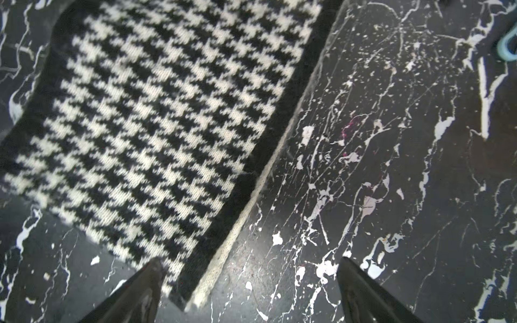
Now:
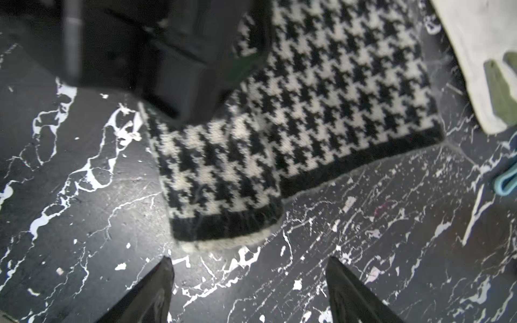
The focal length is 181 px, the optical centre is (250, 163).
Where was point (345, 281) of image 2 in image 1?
on the gripper
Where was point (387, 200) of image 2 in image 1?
[353, 117]
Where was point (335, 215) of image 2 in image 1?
[294, 152]
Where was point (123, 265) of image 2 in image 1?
[97, 258]
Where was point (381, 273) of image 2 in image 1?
[379, 201]
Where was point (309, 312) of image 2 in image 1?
[302, 267]
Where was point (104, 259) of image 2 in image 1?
[80, 257]
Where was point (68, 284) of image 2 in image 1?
[55, 287]
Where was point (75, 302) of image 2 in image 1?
[65, 303]
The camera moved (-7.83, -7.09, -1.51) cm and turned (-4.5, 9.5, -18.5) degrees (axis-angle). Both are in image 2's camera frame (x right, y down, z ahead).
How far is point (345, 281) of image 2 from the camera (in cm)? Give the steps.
Match in image 1: it moves with the camera, so can't triangulate
Depth by eye ≈ 8.3 cm
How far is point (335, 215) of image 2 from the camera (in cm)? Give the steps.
Match in image 1: (294, 152)
Lens distortion: small
Corrected for the turn = (294, 152) rotated by (4.5, -9.5, 18.5) degrees = (267, 148)
Disparity in x = 267 - 335 = -68 px
Pixels from centre = 267 - 250 = 17 px
Depth = (focal length · move right - pixels from centre · move ahead) / disparity = (181 · (-7.83) - 17 · (-1.51)) / (-68) = (-1417.23 - (-25.67)) / (-68) = -1391.56 / (-68) = 20.5 cm
